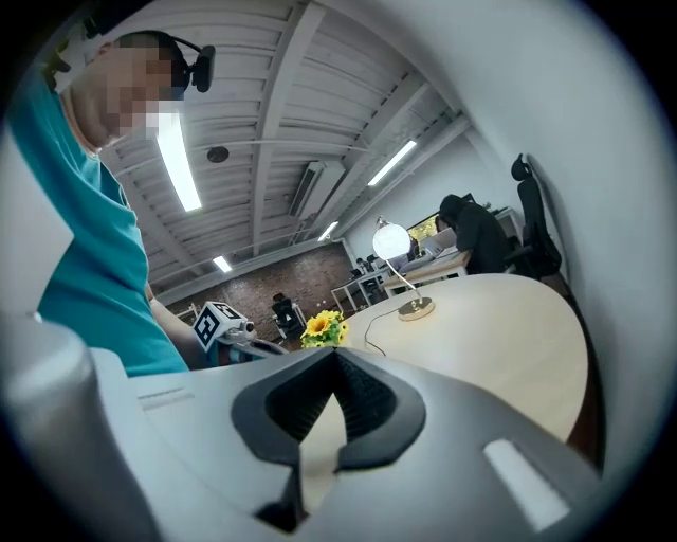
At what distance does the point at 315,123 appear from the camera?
235.5cm

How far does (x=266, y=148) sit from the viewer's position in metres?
2.254

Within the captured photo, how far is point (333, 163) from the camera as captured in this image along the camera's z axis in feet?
11.365

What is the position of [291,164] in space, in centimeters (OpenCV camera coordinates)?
(-101.6, -224.0, 303.1)

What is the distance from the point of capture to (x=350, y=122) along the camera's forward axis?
8.831 ft

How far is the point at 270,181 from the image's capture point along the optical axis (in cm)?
310.7

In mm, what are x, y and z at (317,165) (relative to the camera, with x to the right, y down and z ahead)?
(-475, -2385, 3332)

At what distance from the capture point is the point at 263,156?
2371 mm

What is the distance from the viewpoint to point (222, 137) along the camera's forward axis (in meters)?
1.693

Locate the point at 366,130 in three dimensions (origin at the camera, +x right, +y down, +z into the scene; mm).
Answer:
(660, -3186, 2996)

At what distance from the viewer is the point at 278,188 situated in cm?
345.7

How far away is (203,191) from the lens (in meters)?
2.299
